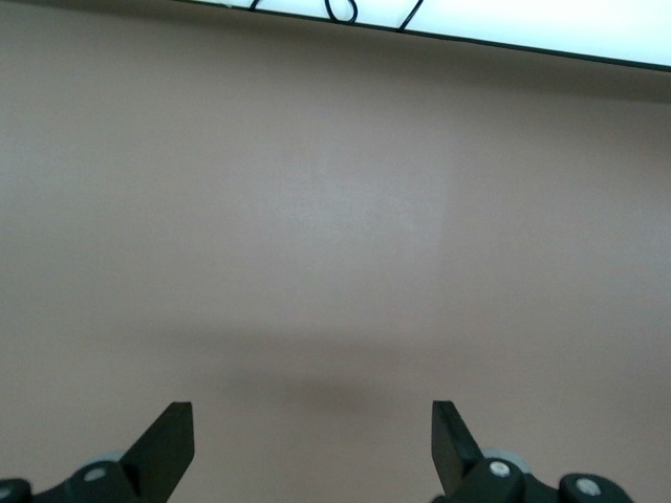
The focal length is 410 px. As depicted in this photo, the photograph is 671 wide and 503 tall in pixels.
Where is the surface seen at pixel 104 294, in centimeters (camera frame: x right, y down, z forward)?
(-33.0, 5.5, 56.7)

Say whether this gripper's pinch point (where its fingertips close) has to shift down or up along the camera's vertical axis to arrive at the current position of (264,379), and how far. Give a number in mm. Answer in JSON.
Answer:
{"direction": "down", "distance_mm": 113}

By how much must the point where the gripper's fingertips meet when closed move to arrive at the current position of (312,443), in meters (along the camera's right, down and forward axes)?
(-0.027, 0.206, 0.413)

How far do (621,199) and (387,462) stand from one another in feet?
1.69

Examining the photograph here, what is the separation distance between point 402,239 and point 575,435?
38.6 centimetres

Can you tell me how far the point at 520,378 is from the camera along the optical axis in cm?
59.0

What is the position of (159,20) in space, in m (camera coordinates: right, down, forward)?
(-0.253, -0.334, 0.569)

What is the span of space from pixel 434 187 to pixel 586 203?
22.8cm

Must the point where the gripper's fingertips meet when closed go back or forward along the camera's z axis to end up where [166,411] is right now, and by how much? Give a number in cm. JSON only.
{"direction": "back", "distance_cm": 2.3}

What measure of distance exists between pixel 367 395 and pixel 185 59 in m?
0.54

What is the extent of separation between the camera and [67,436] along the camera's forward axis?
564mm

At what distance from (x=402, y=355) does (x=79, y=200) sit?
506 millimetres

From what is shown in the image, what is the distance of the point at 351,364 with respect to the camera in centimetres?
58.0

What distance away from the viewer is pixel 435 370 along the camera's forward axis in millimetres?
585

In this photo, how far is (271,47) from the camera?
1.889 feet

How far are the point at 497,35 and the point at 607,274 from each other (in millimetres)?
386

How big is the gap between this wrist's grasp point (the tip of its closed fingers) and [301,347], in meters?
0.42

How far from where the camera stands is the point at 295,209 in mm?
577

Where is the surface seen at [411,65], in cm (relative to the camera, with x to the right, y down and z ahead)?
(10.5, -27.5, 58.4)

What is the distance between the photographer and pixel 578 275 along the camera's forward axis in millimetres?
593

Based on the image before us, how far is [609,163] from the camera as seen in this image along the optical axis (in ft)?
1.95

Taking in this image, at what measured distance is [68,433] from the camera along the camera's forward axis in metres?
0.56
